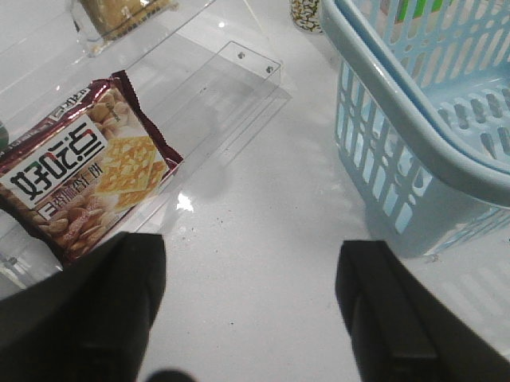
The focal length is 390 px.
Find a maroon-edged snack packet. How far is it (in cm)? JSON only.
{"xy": [96, 157], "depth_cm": 33.2}
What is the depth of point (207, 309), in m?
0.35
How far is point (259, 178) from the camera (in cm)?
42.3
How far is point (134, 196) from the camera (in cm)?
37.7
